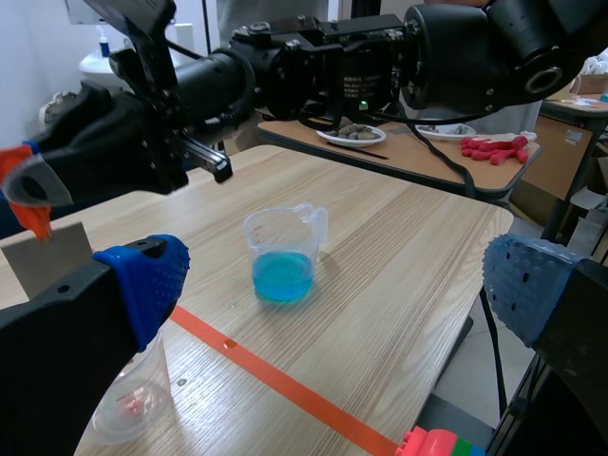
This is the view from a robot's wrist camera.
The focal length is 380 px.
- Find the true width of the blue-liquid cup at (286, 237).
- Approximately 8.4 cm.
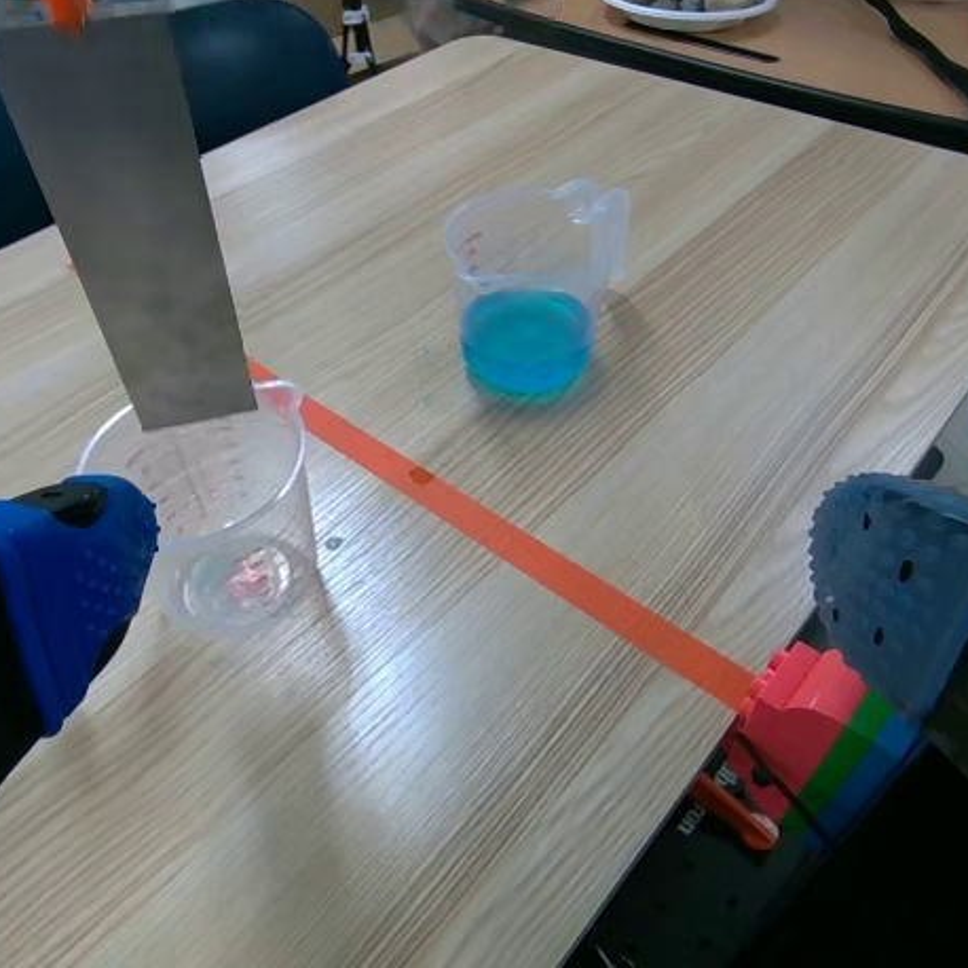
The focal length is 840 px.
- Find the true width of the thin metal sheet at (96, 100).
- Approximately 4.2 cm.
